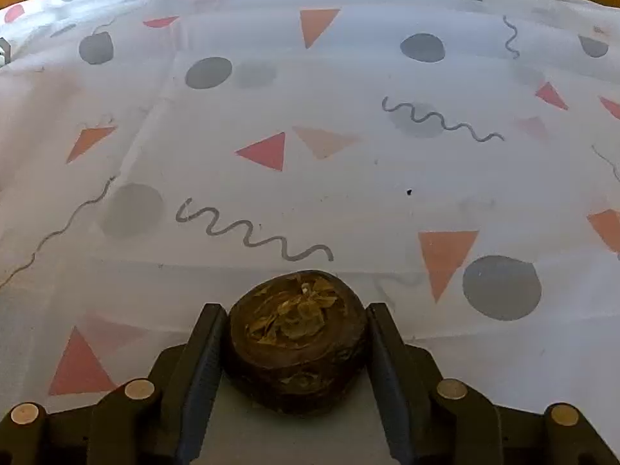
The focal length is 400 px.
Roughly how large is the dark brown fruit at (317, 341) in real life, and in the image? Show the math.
Physical span ~ 3.8 cm
Endpoints: (227, 343), (366, 340)
Apparent span = sqrt((366 - 227)**2 + (343 - 340)**2) = 139 px
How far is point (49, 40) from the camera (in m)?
0.317
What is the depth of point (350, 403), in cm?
10.6
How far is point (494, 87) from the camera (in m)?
0.213
